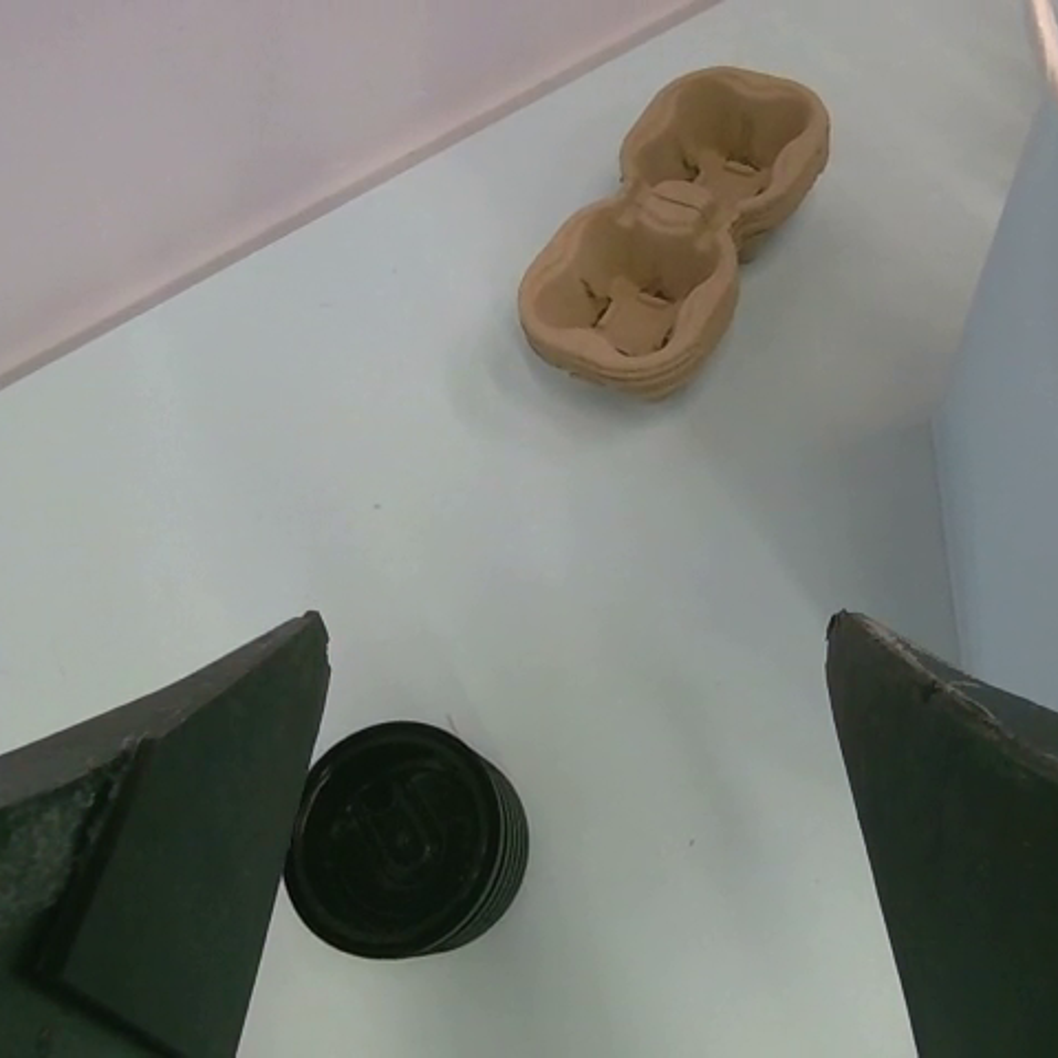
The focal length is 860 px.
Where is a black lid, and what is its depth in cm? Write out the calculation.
Pixel: (406, 860)
Endpoints: (381, 958), (439, 729)
Span in pixels = √((439 − 381)² + (958 − 729)²) = 236 px
Actual span ≈ 8.6 cm
Distance = focal length × actual span ÷ span in pixels = 860 × 8.6 ÷ 236 = 31.3 cm
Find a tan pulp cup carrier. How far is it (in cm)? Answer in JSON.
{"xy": [627, 298], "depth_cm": 49.1}
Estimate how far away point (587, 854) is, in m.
0.39
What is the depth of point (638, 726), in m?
0.41
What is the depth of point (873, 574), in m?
0.42
